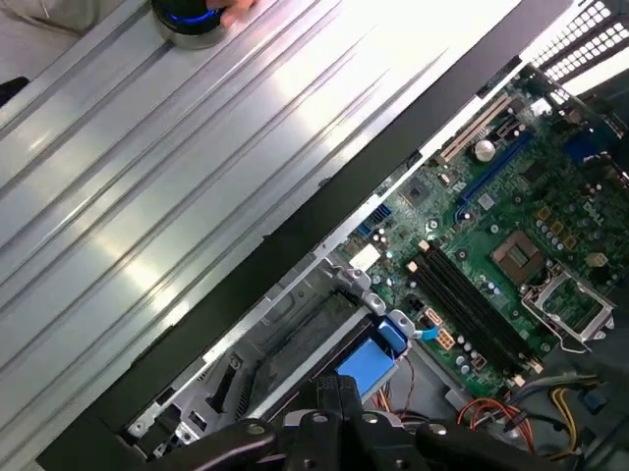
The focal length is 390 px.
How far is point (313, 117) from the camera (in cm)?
36.9
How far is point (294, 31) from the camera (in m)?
0.368
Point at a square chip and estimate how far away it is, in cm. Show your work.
Position in the image: (518, 257)
Edges: (505, 242), (533, 274)
Size in pixels = √((533 - 505)² + (274 - 242)²) = 43 px
True size ≈ 4.0 cm
Depth = focal length · true size / size in pixels = 390 · 4.0 / 43 = 36.3 cm
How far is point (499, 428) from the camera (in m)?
0.330
